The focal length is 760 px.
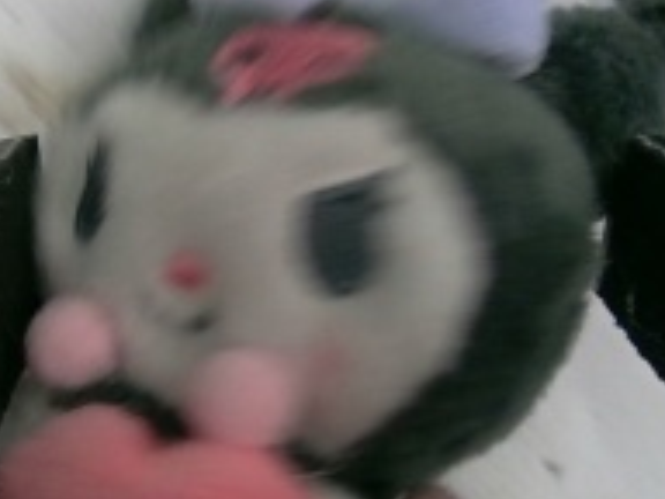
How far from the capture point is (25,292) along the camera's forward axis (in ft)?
0.30

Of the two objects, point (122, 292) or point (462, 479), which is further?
point (462, 479)

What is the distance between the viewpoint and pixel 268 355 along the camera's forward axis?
74 millimetres

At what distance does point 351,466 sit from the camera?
74 mm

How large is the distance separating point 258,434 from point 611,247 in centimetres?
6.0

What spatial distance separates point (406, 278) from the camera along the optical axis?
7.1cm

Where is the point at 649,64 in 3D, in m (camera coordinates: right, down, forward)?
(0.041, -0.024, 0.100)

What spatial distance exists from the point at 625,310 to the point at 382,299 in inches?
1.87

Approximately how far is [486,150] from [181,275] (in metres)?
0.03

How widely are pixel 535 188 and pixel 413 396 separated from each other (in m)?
0.02

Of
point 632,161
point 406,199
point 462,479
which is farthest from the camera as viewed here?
point 462,479

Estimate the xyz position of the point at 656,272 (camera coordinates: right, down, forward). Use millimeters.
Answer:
(40, 3, 97)

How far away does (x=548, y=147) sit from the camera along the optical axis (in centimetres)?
7.8

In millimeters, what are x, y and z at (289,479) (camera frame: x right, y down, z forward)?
(-4, 21, 68)

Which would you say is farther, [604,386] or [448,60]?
[604,386]

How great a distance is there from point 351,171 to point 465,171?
0.036 ft

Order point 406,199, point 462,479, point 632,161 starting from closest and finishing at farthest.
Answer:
1. point 406,199
2. point 632,161
3. point 462,479

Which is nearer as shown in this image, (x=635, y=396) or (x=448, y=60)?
(x=448, y=60)

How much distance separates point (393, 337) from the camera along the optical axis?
0.234 ft

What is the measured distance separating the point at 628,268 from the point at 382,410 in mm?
47

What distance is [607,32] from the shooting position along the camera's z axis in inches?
3.89

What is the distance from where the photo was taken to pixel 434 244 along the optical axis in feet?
0.23

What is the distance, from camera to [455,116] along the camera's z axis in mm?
75
